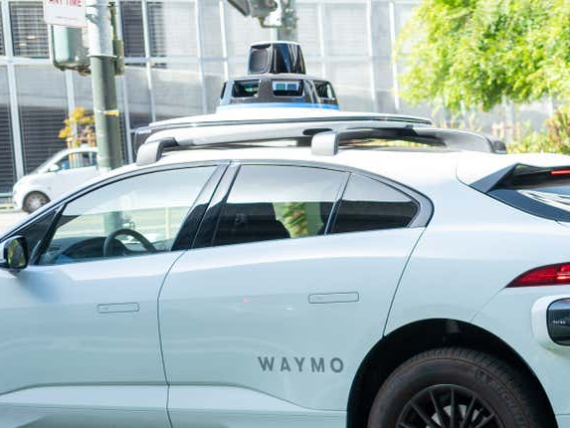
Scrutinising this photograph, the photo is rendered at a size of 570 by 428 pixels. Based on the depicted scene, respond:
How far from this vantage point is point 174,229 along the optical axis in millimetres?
7951

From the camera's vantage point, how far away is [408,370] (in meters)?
6.66

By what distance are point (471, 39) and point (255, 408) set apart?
67.9 feet

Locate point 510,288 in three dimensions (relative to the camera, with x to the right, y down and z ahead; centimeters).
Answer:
(76, 25, 627)

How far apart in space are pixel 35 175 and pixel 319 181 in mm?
35597

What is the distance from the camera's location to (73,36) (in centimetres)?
1599

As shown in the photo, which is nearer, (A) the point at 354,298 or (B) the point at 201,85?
(A) the point at 354,298

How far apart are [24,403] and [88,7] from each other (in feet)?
25.3

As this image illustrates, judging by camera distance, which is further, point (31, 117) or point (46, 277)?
point (31, 117)

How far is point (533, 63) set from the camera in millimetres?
26280

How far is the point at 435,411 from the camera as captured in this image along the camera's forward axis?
662 centimetres

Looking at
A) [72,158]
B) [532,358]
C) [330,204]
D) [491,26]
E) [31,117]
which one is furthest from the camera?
[31,117]

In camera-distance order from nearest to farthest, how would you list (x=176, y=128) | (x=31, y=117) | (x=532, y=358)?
1. (x=532, y=358)
2. (x=176, y=128)
3. (x=31, y=117)

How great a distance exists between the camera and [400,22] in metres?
56.6

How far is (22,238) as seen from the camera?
835 centimetres

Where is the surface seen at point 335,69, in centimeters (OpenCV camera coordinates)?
(154, -440, 5637)

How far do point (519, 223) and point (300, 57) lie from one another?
1331cm

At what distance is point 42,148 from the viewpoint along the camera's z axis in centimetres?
5299

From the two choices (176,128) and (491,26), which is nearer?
(176,128)

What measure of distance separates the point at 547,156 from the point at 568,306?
1.43 m

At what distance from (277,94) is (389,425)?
11.4 m

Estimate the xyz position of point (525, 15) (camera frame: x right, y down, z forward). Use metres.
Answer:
(3.39, -2.79, 26.08)

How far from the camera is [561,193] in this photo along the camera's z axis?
22.7 feet
